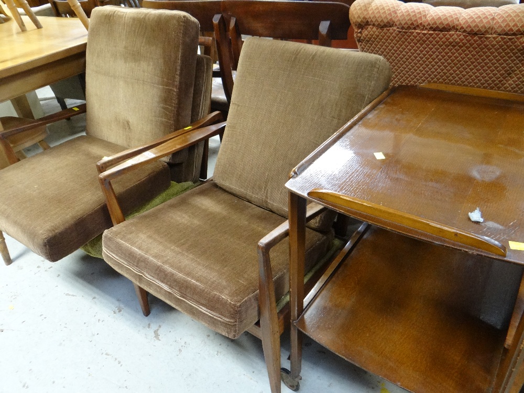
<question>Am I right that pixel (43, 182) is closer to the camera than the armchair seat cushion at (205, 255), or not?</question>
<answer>No.</answer>
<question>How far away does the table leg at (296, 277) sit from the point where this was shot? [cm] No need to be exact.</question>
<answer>About 139 centimeters.</answer>
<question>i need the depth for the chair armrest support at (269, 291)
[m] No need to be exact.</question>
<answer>Approximately 1.38 meters.</answer>
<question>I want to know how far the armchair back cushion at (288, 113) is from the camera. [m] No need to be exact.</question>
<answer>Maybe 1.69 meters.</answer>
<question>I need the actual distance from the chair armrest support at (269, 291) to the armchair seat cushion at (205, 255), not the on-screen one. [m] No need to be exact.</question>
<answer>It comes to 0.26 meters.</answer>
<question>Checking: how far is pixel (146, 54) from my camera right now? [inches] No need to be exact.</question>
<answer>Estimated at 79 inches.</answer>
